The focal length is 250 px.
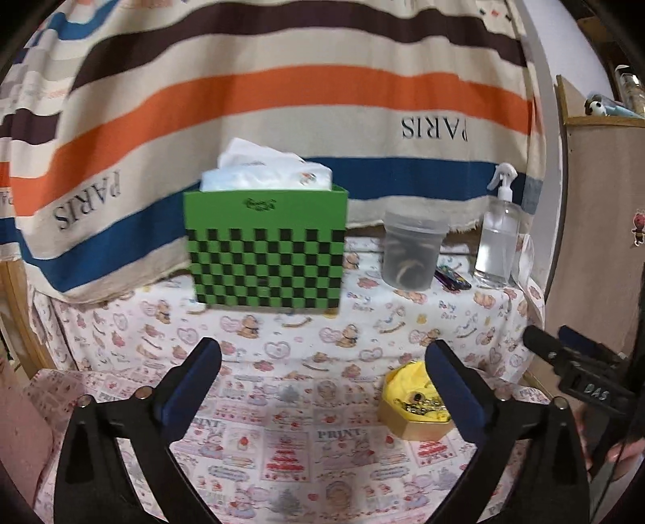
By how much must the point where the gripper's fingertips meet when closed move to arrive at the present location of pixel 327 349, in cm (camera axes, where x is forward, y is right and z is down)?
(19.8, 0.9, 7.6)

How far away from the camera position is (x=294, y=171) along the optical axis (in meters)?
0.262

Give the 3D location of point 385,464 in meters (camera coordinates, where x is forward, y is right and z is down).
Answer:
(0.209, 0.073, 0.221)

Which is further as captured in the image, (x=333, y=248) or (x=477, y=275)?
(x=477, y=275)

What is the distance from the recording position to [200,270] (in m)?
0.259

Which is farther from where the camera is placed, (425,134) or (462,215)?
(462,215)

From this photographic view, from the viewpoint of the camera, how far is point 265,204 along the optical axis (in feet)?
0.771

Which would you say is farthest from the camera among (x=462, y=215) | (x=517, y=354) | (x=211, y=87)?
(x=517, y=354)

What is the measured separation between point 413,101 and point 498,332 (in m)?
0.413

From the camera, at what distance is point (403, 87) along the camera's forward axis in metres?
0.291

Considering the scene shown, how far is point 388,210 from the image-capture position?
1.248ft

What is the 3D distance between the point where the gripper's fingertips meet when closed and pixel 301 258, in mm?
138

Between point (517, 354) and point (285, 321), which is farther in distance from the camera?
point (517, 354)

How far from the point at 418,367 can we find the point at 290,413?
0.194 metres

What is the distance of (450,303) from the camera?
1.042 feet

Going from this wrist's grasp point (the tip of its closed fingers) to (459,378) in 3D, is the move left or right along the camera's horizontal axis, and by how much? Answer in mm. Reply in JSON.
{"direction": "right", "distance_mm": 50}

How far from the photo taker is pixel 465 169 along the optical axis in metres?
0.314

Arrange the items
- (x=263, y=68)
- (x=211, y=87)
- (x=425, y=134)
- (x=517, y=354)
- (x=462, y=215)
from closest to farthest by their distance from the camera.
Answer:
(x=211, y=87) → (x=263, y=68) → (x=425, y=134) → (x=462, y=215) → (x=517, y=354)

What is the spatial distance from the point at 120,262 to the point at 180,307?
4.36 inches

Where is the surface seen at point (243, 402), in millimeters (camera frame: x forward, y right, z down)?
(293, -106, 182)

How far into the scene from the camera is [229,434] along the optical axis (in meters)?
0.237

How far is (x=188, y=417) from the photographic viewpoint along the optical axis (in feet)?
0.226

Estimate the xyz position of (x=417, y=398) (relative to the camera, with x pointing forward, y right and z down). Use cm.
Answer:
(29.4, 13.4, 18.1)

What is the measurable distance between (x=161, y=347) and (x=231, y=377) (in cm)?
12.4

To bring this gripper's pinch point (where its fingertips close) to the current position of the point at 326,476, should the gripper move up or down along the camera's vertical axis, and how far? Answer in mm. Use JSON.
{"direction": "down", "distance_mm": 188}

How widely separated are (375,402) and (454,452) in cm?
13.9

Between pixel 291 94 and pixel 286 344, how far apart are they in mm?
345
